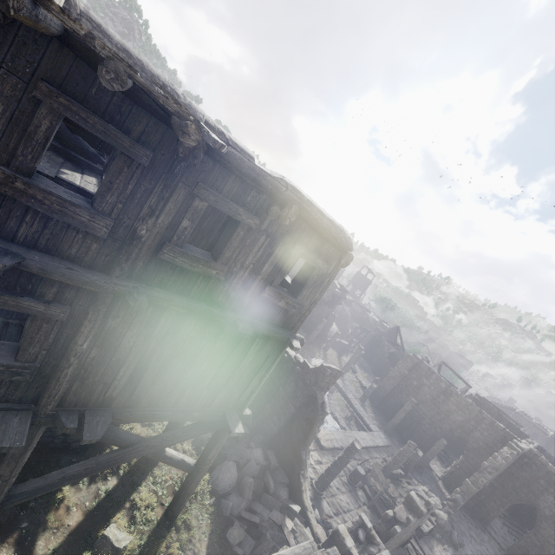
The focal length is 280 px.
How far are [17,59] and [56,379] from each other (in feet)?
15.0

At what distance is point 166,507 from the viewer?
345 inches

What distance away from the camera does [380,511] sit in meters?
15.2

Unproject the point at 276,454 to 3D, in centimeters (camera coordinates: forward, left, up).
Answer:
(1307, 6, -835)

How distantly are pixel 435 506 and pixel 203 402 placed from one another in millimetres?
12287

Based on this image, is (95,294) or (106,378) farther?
(106,378)

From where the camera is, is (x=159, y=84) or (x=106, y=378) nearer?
(x=159, y=84)

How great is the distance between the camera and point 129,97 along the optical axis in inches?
144

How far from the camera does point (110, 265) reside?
446cm

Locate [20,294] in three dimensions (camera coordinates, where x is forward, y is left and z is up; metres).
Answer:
(4.00, 3.70, -0.24)

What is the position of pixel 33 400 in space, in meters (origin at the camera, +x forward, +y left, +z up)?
(4.82, 4.24, -2.13)

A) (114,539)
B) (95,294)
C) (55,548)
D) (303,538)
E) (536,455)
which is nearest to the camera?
(95,294)

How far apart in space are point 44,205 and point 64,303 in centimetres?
156

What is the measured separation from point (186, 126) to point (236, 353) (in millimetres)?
5049

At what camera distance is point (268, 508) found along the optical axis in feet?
35.2

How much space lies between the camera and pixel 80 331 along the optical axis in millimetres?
4633

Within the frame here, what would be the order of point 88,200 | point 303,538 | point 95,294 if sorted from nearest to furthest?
1. point 88,200
2. point 95,294
3. point 303,538

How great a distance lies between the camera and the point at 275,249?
5.86m

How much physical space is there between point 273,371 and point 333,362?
1887cm

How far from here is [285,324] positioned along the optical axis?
721 cm

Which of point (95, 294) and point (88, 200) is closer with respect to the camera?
point (88, 200)

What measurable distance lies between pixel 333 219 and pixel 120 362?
209 inches

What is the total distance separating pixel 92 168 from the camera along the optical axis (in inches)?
365
